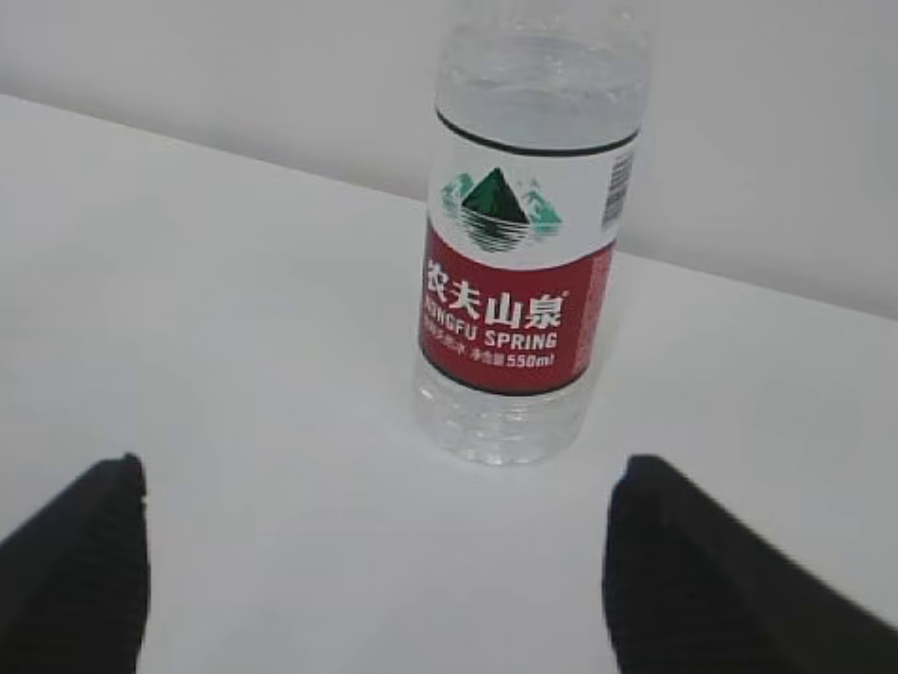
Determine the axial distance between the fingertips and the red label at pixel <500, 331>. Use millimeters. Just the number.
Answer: 167
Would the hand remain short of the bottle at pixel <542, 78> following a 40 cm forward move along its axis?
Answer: no
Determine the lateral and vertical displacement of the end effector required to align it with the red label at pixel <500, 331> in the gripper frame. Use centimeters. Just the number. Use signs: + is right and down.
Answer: 4.4, 6.0
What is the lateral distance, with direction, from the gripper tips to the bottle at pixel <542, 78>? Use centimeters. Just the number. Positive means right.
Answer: 5.1
